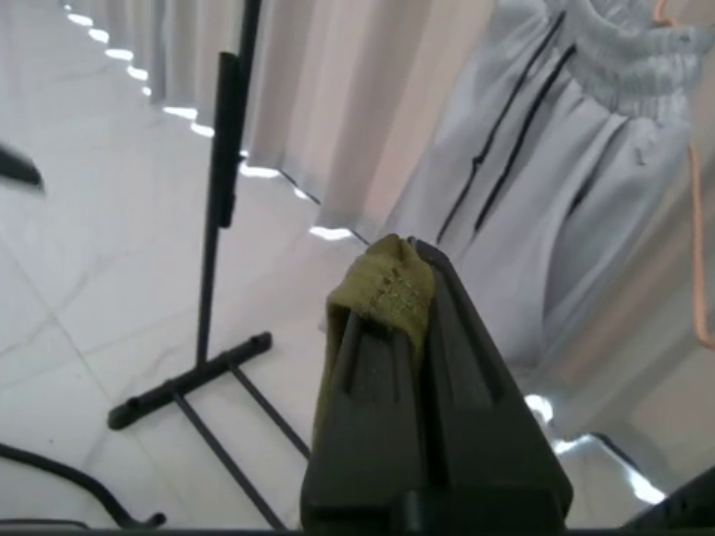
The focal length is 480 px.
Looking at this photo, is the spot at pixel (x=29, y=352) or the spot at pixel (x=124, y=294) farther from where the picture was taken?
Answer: The spot at pixel (x=124, y=294).
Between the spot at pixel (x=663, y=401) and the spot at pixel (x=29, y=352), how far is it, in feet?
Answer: 4.7 ft.
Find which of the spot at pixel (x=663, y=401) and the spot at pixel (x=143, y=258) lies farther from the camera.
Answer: The spot at pixel (x=143, y=258).
